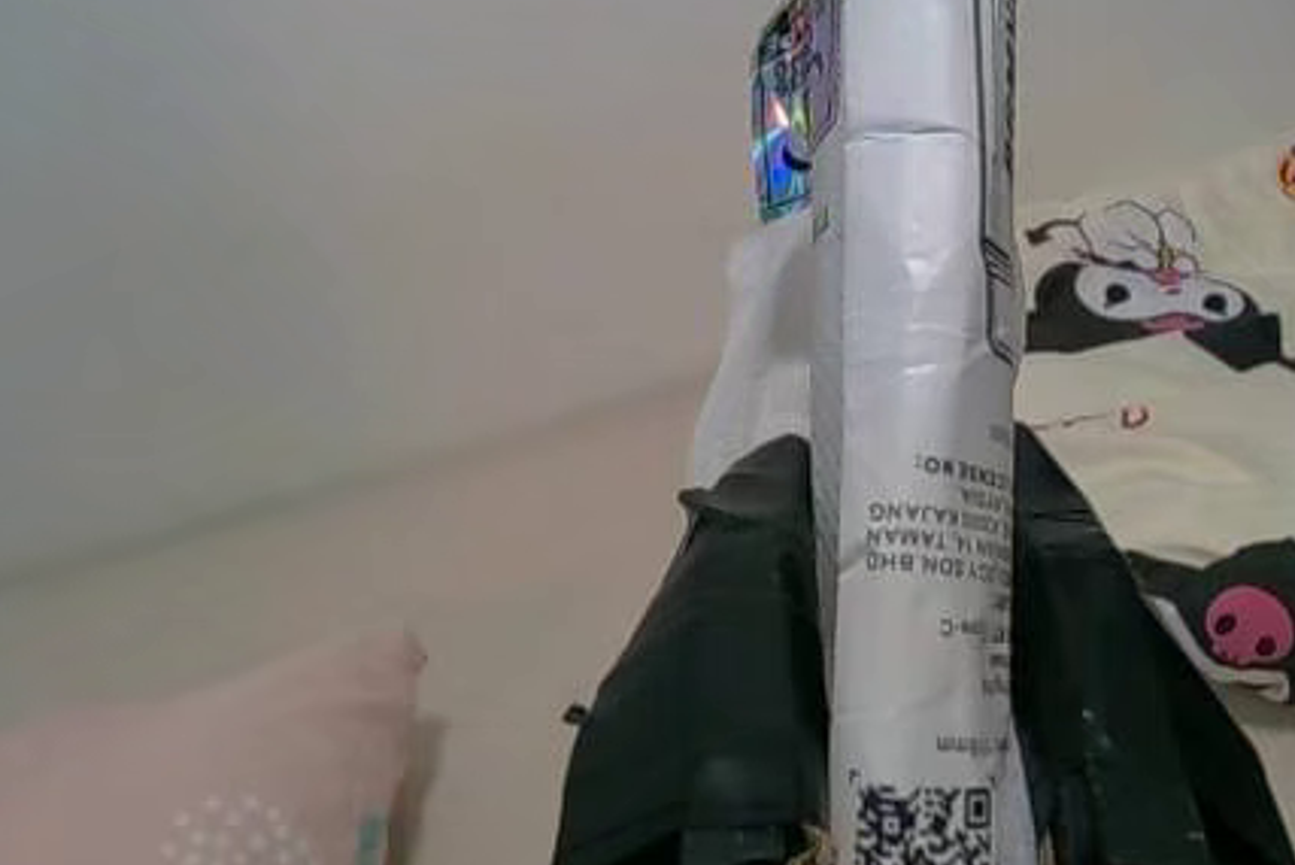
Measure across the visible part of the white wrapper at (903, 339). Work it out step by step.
Actual size ≈ 1.2 cm
Edges: (817, 339), (1017, 339)
Size in pixels = 1017 - 817 = 200 px
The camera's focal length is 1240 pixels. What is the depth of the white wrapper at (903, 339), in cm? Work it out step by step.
Depth = focal length * actual size / size in pixels = 1240 * 1.2 / 200 = 7.4 cm
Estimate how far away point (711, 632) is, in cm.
7.1
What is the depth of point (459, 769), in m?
0.704
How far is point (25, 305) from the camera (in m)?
0.872
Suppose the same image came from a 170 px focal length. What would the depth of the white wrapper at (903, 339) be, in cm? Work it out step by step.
Depth = focal length * actual size / size in pixels = 170 * 1.2 / 200 = 1.0 cm
